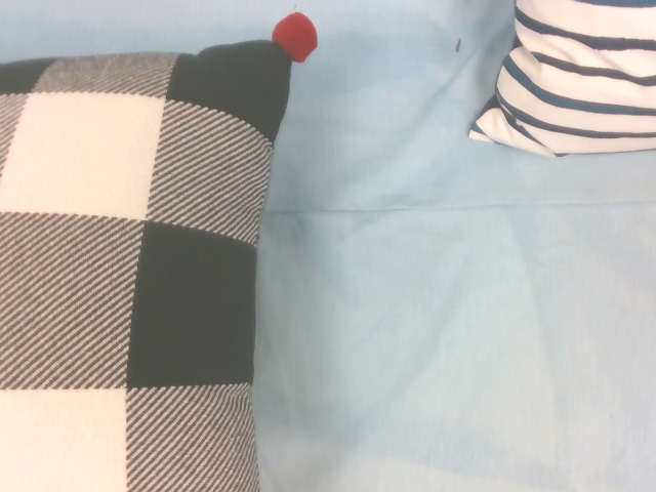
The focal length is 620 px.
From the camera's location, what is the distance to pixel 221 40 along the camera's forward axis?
0.459 metres

